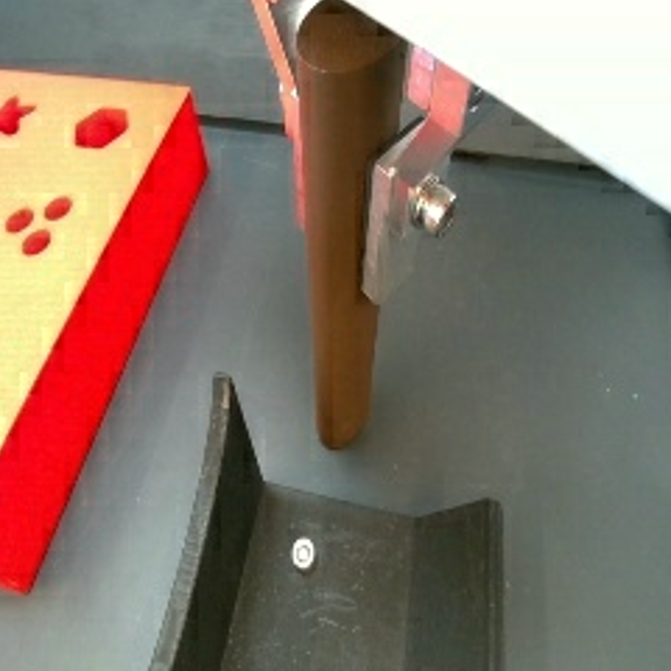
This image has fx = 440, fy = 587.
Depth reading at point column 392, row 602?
Depth: 18.0 cm.
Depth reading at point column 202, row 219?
Depth: 29.9 cm.
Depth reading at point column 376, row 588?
Depth: 18.3 cm.
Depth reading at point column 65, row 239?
Depth: 22.2 cm.
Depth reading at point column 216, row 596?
Depth: 15.8 cm.
